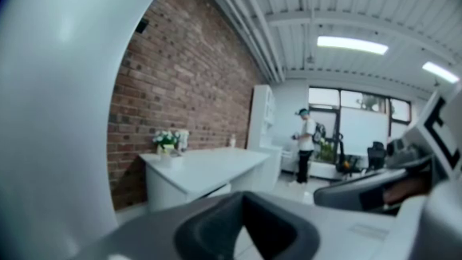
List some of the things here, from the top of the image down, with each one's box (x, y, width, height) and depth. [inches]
white cabinet: [247, 85, 35, 106]; 82.1 in
white flower bouquet: [152, 130, 28, 23]; 30.6 in
black office chair: [336, 133, 25, 44]; 79.0 in
green potted plant: [317, 138, 17, 25]; 110.4 in
white table: [140, 148, 132, 63]; 23.3 in

